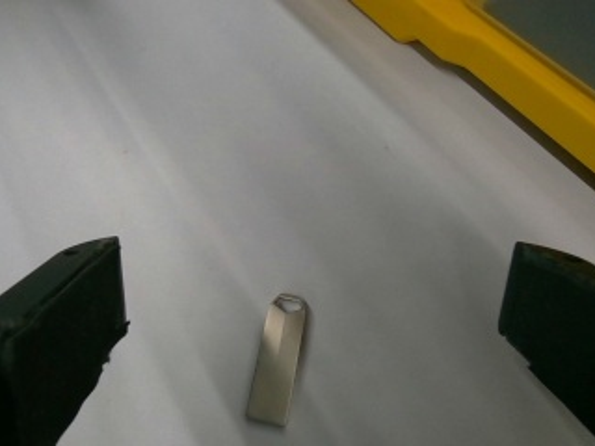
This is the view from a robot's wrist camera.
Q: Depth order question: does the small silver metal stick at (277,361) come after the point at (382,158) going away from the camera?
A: Nope.
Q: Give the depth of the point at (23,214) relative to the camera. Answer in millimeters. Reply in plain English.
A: Seen from the camera, the point at (23,214) lies at a depth of 147 mm.
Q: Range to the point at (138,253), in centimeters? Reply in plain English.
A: Measured from the camera, the point at (138,253) is 14.0 cm away.
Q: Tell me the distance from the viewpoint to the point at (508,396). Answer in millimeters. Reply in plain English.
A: From where the picture was taken, the point at (508,396) is about 122 mm away.
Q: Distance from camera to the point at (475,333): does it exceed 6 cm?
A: Yep.
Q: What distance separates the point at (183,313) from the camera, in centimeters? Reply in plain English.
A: Along the camera's viewing axis, the point at (183,313) is 13.1 cm out.
